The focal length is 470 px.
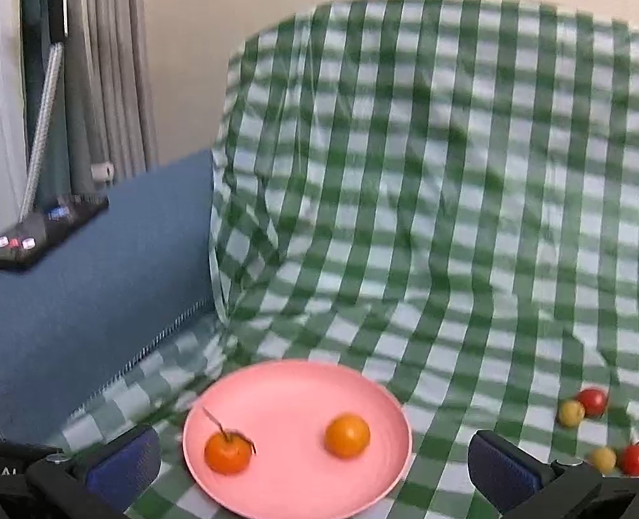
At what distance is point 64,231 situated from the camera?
1.378ft

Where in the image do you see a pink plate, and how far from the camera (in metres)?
(294, 497), 0.344 metres

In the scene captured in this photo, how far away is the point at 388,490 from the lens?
1.069 feet

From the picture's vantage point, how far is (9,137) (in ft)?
3.14

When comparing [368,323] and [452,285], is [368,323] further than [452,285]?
No

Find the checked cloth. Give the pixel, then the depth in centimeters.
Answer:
(510,211), 63.8 centimeters

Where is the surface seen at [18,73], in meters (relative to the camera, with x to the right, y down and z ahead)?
(-0.638, -0.425, 0.815)

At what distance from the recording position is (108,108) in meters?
0.95

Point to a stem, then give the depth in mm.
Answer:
[215, 421], 408 mm

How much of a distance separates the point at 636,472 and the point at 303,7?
37.15 inches

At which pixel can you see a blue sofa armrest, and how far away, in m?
(54, 313), 0.361 m

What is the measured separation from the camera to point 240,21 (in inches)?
36.77

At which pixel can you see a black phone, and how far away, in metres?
(42, 234), 0.408 metres

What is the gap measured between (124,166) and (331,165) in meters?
0.57

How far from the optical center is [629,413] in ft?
1.35

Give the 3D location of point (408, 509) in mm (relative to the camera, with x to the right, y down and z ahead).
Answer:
(73, 198, 336)

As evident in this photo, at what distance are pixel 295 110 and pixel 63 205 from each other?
1.260ft

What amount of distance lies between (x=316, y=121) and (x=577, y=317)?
0.47 metres

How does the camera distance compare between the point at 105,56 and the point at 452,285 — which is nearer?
the point at 452,285

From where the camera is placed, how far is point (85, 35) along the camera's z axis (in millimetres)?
735

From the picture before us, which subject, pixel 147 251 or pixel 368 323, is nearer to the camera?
pixel 147 251

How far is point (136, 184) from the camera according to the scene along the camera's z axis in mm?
579
